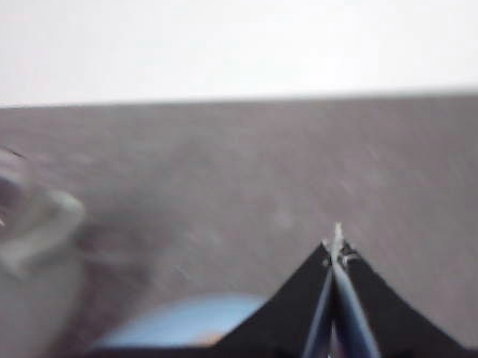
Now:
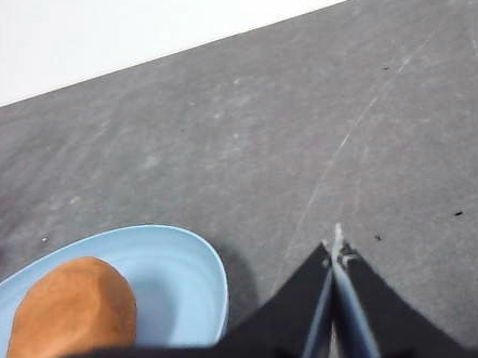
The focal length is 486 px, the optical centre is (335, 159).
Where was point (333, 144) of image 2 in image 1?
[462, 268]
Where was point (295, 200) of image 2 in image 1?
hidden
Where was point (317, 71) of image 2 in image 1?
[457, 168]
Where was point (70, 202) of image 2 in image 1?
[215, 239]
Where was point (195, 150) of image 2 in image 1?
[329, 222]
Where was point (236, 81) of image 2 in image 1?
[376, 151]
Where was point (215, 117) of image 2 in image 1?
[352, 188]
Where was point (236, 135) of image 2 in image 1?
[368, 219]
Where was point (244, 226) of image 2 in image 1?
hidden
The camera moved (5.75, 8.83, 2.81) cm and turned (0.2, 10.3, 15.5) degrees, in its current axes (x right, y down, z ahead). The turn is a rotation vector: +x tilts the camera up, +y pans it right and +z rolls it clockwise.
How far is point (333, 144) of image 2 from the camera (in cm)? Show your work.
Match in image 1: (462, 268)
Lens distortion: small
Without the rotation = (462, 268) rotated by (-0.2, -10.3, -15.5) degrees = (397, 241)
Parallax in y = 241 - 144 = 97 px
Pixels from centre = 241 - 159 = 82 px
Depth = (focal length · move down - pixels from centre · move ahead) / parallax = (486 · 8.83 - 82 · 2.81) / 97 = (4291.38 - 230.42) / 97 = 4060.96 / 97 = 41.9 cm
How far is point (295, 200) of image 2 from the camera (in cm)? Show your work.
Match in image 1: hidden, so can't triangulate
Depth ≈ 36.8 cm
